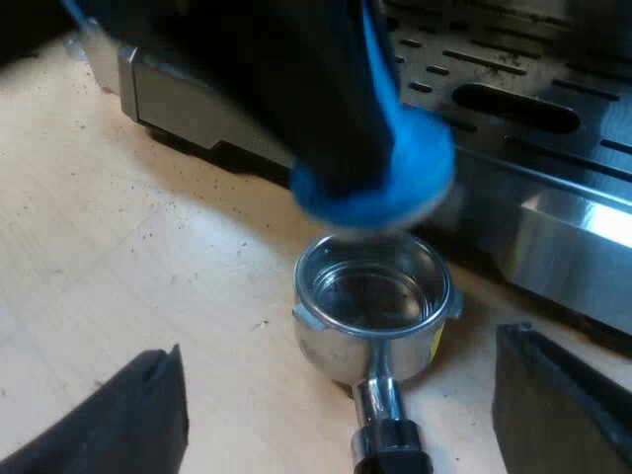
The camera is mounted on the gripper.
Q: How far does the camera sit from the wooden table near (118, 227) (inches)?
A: 12.2 inches.
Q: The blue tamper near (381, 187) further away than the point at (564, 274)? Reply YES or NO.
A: NO
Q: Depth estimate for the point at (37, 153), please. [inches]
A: Depth: 14.1 inches.
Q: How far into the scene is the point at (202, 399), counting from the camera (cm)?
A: 23.9 centimeters or so.
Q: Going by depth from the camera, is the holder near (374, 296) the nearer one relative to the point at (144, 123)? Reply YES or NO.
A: YES
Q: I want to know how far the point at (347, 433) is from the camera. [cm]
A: Somewhere near 22.5 centimeters.
